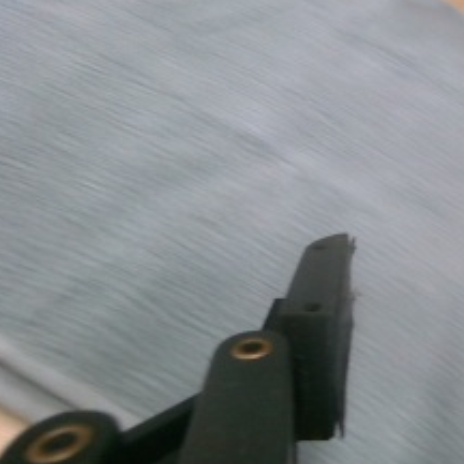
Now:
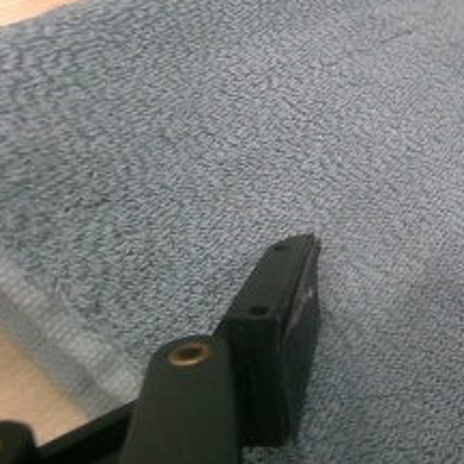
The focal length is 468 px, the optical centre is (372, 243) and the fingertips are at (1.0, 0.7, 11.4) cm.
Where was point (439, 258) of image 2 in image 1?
[224, 208]
